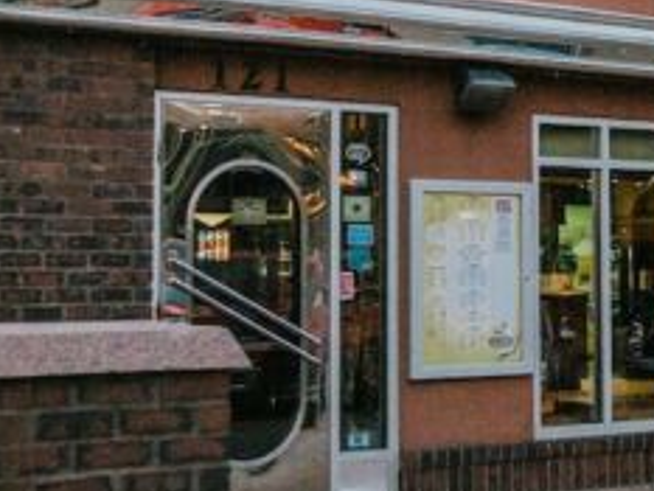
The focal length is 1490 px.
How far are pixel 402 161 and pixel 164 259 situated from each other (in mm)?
1560

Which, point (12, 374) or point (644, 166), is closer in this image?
point (12, 374)

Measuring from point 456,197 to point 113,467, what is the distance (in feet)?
15.9

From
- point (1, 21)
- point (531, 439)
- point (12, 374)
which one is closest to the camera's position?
point (12, 374)

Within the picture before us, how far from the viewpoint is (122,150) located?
827 centimetres

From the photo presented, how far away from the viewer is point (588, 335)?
975 centimetres

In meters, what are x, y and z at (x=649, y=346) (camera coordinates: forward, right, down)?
(9.94, 2.17, 0.69)

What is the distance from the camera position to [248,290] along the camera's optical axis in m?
8.74

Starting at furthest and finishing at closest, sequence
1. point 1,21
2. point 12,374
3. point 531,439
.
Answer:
point 531,439
point 1,21
point 12,374

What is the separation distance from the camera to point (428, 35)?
8.82 m

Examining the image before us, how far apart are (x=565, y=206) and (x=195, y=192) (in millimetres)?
2535

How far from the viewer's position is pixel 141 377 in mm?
4712

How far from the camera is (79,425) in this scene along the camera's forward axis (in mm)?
4654

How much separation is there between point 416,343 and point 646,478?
6.43 feet

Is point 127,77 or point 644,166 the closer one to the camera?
point 127,77

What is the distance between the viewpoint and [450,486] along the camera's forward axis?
9119 mm

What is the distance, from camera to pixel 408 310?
29.8 ft

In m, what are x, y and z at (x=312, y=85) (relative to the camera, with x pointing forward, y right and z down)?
(8.81, -0.08, -0.94)

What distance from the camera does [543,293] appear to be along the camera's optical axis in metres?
9.57

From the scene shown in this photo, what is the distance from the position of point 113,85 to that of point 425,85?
6.35 ft

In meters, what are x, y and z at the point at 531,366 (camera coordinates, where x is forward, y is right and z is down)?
(9.43, 1.30, 0.77)

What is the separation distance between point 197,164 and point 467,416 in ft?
7.50

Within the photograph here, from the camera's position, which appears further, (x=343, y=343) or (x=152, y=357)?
(x=343, y=343)
